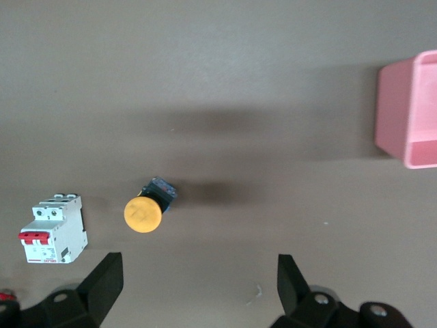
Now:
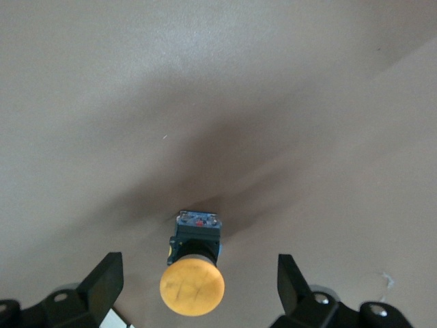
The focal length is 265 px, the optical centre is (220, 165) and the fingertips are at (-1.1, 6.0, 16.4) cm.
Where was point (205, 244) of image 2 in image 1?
[161, 200]
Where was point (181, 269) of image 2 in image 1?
[142, 201]
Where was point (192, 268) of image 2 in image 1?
[148, 203]
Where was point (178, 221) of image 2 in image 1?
[153, 180]
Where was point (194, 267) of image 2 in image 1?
[150, 203]
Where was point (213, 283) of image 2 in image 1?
[154, 217]
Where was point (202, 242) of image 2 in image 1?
[160, 198]
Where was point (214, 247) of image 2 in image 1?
[165, 205]
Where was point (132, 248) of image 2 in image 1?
[116, 183]
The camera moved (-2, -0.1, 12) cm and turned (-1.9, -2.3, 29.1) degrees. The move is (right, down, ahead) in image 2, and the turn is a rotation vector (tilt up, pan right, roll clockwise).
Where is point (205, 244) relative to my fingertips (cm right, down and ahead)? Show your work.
Match in image 1: (161, 200)
Lens distortion: small
With the camera's turn undone = (161, 200) rotated by (1.9, 2.3, -29.1) degrees = (194, 213)
Disparity in y = 213 - 244 = -31 px
Pixels from centre = 213 - 165 = 48 px
Depth = (focal length * move down - pixels from centre * move ahead) / disparity = (265 * (-0.1) - 48 * 12) / (-31) = (-26.5 - 576) / (-31) = -602.5 / (-31) = 19.4 cm
Right of the camera = (x - centre x) * depth / focal length = (205 - 220) * 19.4 / 265 = -1.1 cm
Down from the camera = (y - centre y) * depth / focal length = (244 - 165) * 19.4 / 265 = 5.8 cm
From the fingertips = (right, down, depth) - fingertips = (-1.1, 5.8, 19.4) - (-1.1, 6.0, 16.4) = (0.0, -0.2, 3.0) cm
Between the fingers? no
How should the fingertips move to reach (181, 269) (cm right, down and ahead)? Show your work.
Match in image 1: (142, 201)
Lens distortion: small
With the camera's turn undone = (142, 201) rotated by (1.9, 2.3, -29.1) degrees = (178, 222)
Disparity in y = 222 - 269 = -47 px
Pixels from centre = 222 - 165 = 57 px
Depth = (focal length * move down - pixels from centre * move ahead) / disparity = (265 * (-0.1) - 57 * 12) / (-47) = (-26.5 - 684) / (-47) = -710.5 / (-47) = 15.1 cm
Right of the camera = (x - centre x) * depth / focal length = (181 - 220) * 15.1 / 265 = -2.2 cm
Down from the camera = (y - centre y) * depth / focal length = (269 - 165) * 15.1 / 265 = 5.9 cm
From the fingertips = (right, down, depth) - fingertips = (-2.2, 5.9, 15.1) - (-1.1, 6.0, 16.4) = (-1.1, -0.1, -1.3) cm
Between the fingers? yes
